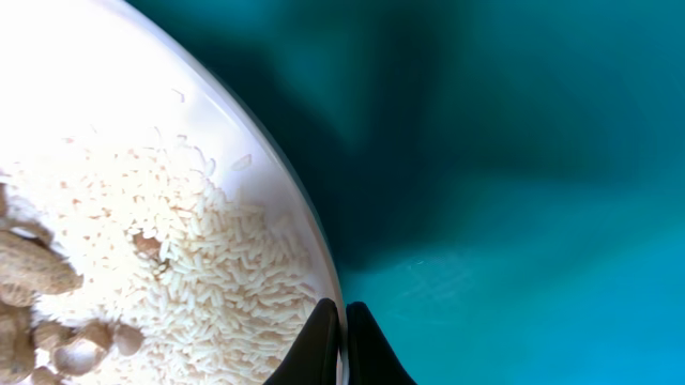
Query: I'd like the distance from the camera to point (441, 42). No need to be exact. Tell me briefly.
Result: Somewhere near 77 millimeters.
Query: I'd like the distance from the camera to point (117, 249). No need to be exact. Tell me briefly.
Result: Somewhere near 93 millimeters.
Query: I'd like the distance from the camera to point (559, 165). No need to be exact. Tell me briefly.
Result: Somewhere near 82 millimeters.
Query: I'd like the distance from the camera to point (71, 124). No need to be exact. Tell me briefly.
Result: Somewhere near 86 millimeters.
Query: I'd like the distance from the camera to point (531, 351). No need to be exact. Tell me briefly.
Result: Somewhere near 106 millimeters.
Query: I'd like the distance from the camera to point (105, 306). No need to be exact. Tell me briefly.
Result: Somewhere near 98 millimeters.
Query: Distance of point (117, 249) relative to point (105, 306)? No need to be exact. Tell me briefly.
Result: roughly 19 millimeters
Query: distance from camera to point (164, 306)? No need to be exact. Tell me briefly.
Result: The camera is 94 millimeters from point (164, 306).
